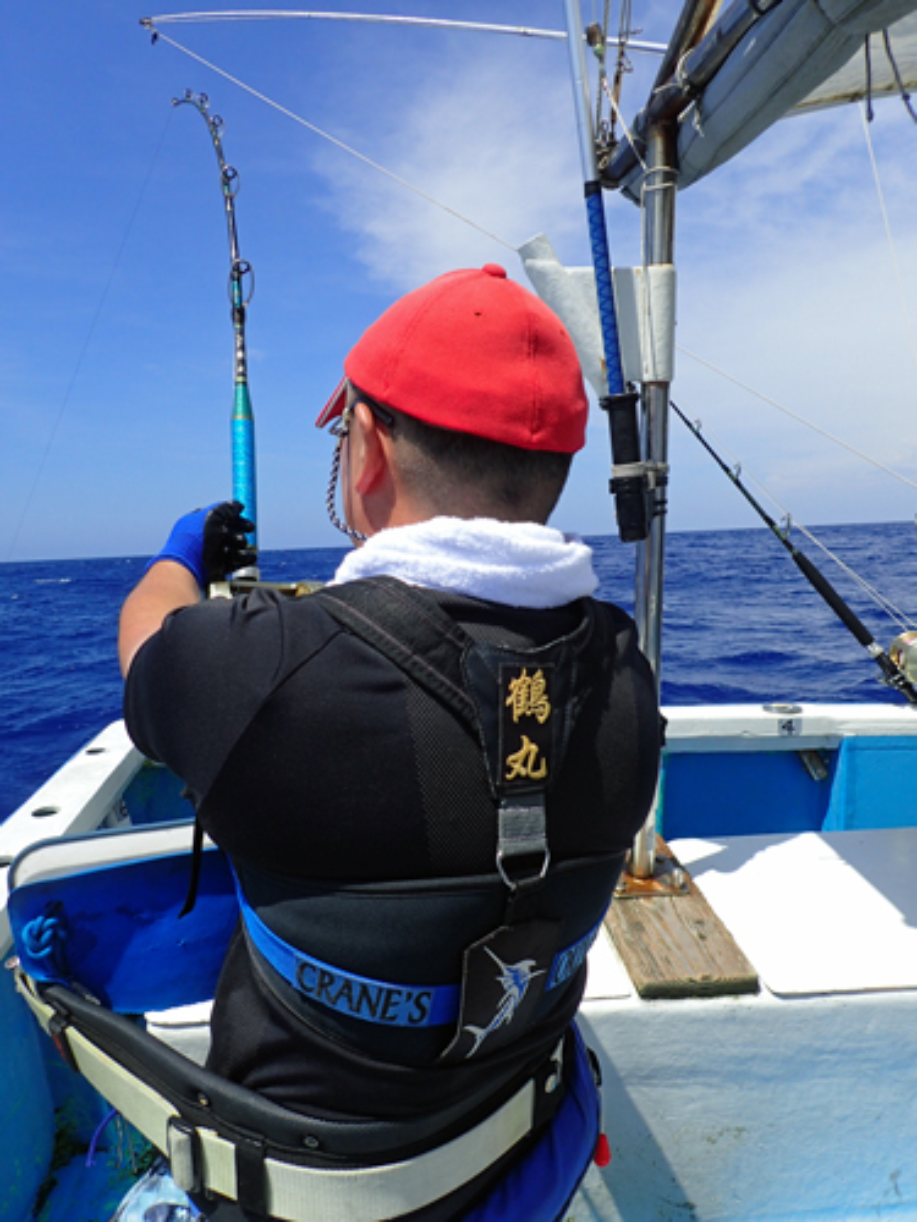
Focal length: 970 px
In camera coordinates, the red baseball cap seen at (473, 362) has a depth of 79 centimetres.
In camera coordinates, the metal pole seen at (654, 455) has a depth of 154 centimetres.
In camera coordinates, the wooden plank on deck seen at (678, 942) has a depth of 144 centimetres.
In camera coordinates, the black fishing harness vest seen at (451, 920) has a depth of 74 centimetres.
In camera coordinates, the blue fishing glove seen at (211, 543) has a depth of 104 centimetres.
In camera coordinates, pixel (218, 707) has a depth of 72 centimetres.
